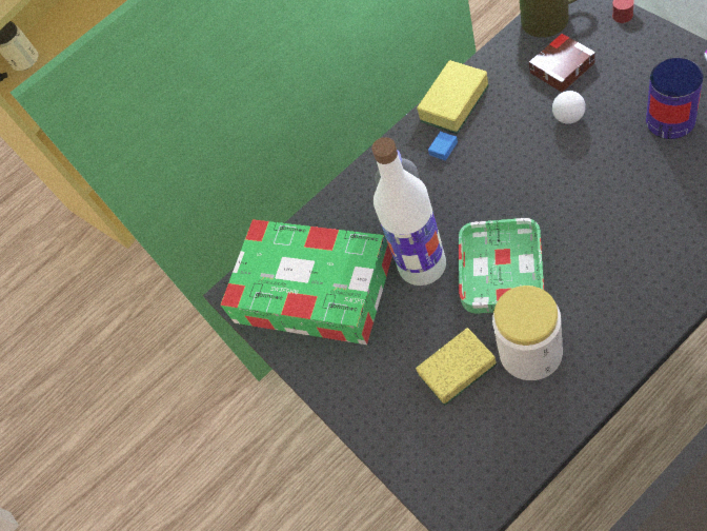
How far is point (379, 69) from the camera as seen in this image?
6.077ft

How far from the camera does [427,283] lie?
1.305 metres

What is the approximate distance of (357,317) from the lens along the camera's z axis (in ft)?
4.039

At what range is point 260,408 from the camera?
7.335 feet

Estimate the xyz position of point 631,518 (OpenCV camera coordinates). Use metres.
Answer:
(0.300, 0.273, 0.916)

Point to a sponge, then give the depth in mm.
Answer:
[452,97], 1429 mm

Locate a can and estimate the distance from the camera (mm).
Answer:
(673, 98), 1249 mm

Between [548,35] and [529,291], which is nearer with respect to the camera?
[529,291]

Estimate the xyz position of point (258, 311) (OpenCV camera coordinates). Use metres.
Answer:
(-0.143, 0.069, 1.278)

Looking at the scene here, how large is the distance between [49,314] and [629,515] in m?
2.038

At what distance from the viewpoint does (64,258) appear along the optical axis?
2.647m

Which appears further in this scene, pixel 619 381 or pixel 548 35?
pixel 548 35

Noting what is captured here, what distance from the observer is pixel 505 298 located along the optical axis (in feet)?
3.671

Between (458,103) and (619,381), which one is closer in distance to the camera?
(619,381)

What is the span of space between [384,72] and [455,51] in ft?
0.756

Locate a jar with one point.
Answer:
(528, 332)

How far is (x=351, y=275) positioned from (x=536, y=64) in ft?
1.638

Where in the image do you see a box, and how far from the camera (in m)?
(308, 280), 1.282 m

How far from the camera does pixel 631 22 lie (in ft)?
4.815

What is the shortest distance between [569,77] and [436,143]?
24.8 cm

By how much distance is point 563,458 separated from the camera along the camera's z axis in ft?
3.700
